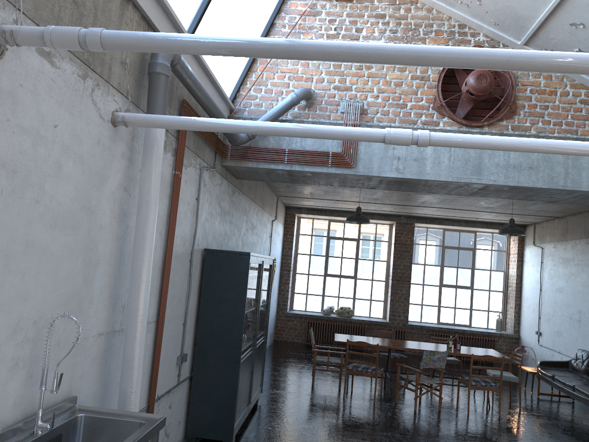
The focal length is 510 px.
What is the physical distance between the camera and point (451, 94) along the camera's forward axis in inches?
273

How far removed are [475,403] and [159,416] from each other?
24.8 ft

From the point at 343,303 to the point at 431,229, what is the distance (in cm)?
348

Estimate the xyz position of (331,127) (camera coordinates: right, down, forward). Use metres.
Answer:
(0.25, -0.63, 3.43)

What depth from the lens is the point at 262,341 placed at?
7884 millimetres

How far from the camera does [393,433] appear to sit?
23.1 ft

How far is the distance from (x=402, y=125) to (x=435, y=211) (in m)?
6.92

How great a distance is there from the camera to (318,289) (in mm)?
15545

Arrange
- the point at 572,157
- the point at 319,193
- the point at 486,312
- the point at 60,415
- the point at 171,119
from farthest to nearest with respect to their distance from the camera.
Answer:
the point at 486,312
the point at 319,193
the point at 572,157
the point at 171,119
the point at 60,415

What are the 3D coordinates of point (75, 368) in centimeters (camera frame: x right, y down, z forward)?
(-143, 96, 332)

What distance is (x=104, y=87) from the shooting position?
3.42m

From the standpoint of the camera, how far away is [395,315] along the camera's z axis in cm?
1453

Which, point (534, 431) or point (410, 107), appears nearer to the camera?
point (410, 107)

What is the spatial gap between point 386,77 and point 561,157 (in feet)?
7.96

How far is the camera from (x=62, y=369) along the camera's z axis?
3.17m

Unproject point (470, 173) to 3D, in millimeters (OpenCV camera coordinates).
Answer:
(2232, -603, 6479)

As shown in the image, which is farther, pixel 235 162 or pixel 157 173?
pixel 235 162

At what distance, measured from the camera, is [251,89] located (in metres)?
6.93

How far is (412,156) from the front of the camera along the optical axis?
21.5 ft

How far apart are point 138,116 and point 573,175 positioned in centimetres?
538

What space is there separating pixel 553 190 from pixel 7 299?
20.3ft

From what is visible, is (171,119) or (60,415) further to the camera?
(171,119)

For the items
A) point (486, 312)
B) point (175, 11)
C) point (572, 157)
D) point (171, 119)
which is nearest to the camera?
point (171, 119)
